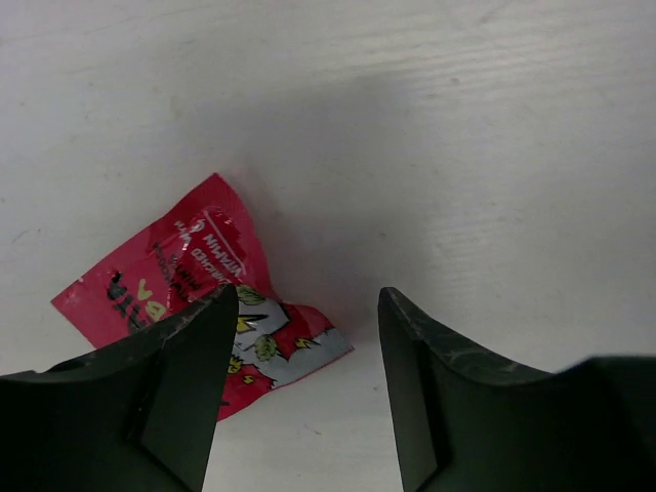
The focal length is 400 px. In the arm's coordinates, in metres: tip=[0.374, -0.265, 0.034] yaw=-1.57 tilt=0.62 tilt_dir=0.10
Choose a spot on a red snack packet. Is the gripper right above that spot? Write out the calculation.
Red snack packet: pixel (203, 246)
Going straight down, the gripper lands at: (309, 282)
Gap right in the image ≈ -0.039 m
Gap up in the image ≈ 0.016 m
Image right, in the arm's axes = (cos(yaw), sin(yaw)) = (cos(-1.57), sin(-1.57)) = (0.001, -1.000)
Image up, in the arm's axes = (-sin(yaw), cos(yaw)) = (1.000, 0.001)
Move = gap right · image right + gap up · image up = -0.039 · (0.001, -1.000) + 0.016 · (1.000, 0.001) = (0.016, 0.039) m
Goal = tip + move = (0.374, -0.265) + (0.016, 0.039) = (0.390, -0.226) m
Length of the move = √(0.016² + 0.039²) = 0.042 m
Lined up (within 0.02 m)? 0.042 ≥ 0.02, so no
